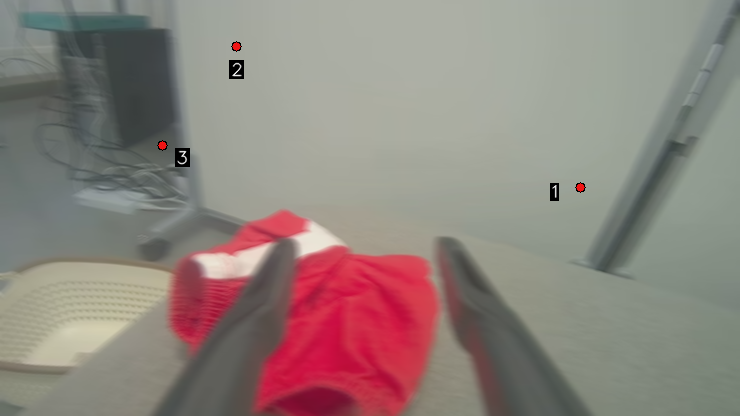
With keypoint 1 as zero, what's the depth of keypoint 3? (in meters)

approximately 0.991 m

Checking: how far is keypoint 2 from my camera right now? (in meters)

approximately 0.738 m

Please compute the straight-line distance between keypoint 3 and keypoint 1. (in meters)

approximately 1.677 m

